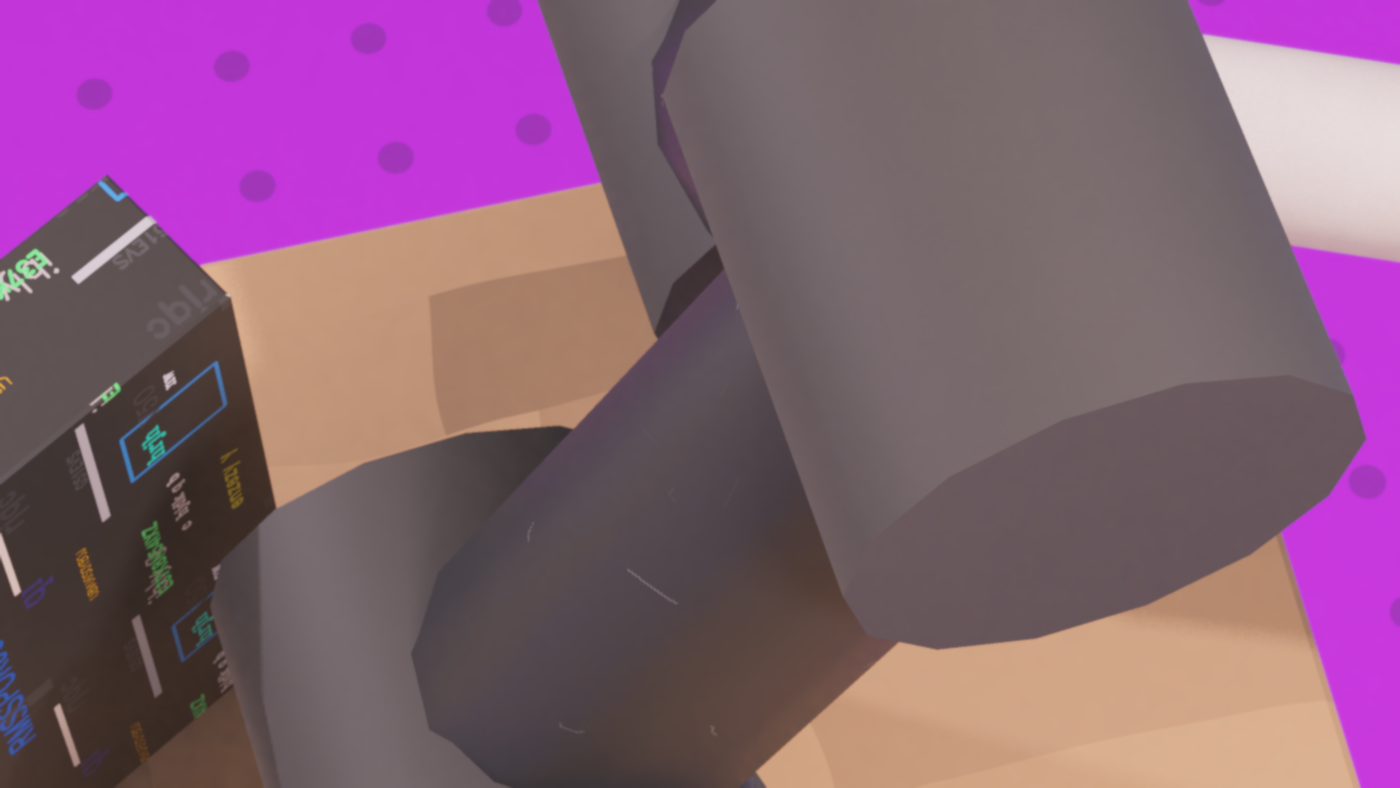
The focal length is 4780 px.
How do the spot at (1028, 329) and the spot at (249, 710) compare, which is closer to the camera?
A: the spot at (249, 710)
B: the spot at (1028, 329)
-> B: the spot at (1028, 329)
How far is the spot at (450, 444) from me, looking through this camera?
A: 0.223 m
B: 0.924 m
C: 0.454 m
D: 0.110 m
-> B: 0.924 m
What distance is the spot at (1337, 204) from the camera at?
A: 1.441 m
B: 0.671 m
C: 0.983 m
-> C: 0.983 m
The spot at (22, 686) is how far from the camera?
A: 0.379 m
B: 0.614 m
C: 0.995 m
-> C: 0.995 m
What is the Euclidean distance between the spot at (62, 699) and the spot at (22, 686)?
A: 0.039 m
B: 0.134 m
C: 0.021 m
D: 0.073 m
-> C: 0.021 m
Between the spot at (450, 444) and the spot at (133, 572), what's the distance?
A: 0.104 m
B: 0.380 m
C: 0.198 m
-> A: 0.104 m
